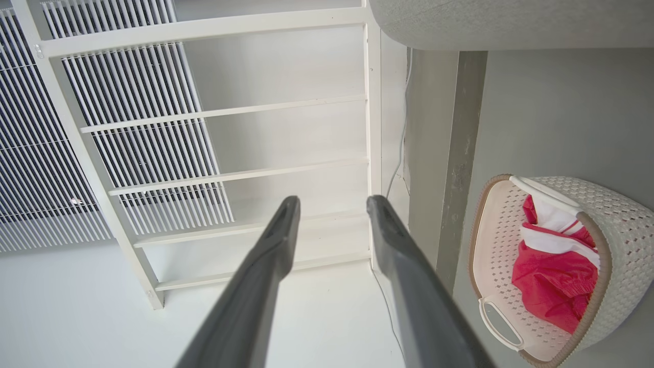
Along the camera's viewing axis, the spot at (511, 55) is 51.2 centimeters out.
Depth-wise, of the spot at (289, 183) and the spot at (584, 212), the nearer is the spot at (584, 212).
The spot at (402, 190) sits 111.2 centimeters from the camera.
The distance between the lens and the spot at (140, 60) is 67.2 centimeters.
